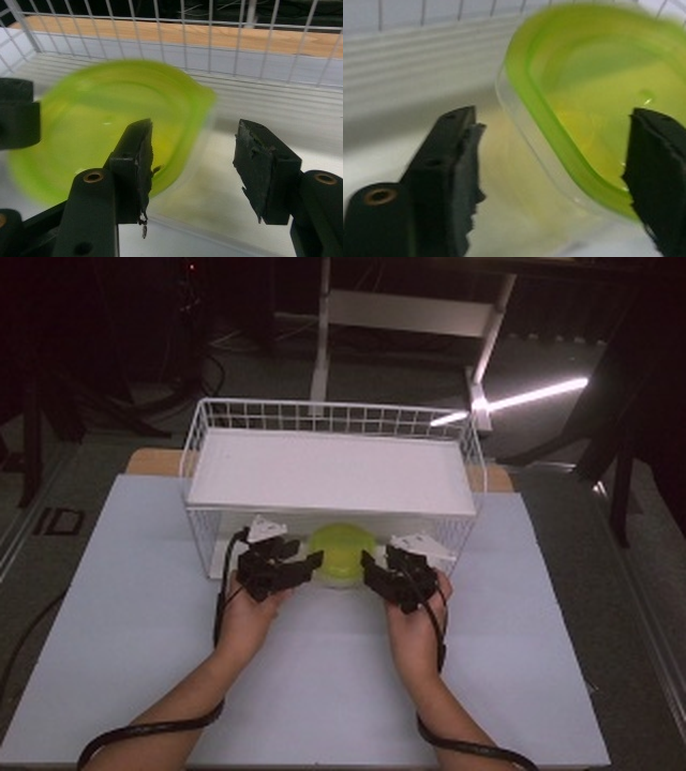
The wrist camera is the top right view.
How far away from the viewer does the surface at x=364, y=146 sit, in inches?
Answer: That's 6.2 inches.
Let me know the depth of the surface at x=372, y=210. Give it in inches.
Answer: The camera is 2.6 inches from the surface at x=372, y=210.
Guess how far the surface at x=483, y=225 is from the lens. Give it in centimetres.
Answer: It's roughly 15.0 centimetres from the lens.
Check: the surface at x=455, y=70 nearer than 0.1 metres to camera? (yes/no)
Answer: No
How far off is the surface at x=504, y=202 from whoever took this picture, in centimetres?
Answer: Approximately 16.0 centimetres.
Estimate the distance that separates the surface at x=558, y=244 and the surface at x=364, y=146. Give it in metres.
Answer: I get 0.097 metres.
